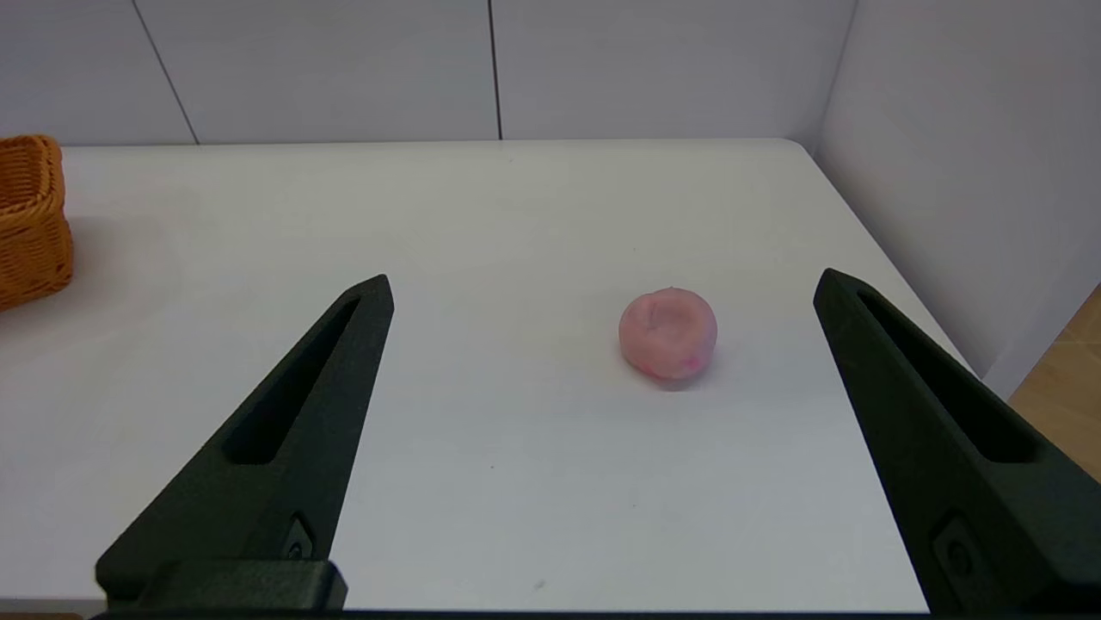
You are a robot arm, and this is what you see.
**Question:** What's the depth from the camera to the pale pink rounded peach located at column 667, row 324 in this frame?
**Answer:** 338mm.

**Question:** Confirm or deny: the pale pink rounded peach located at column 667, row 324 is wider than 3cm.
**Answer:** Yes.

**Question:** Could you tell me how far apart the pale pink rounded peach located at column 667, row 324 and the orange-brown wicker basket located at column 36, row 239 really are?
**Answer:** 457mm.

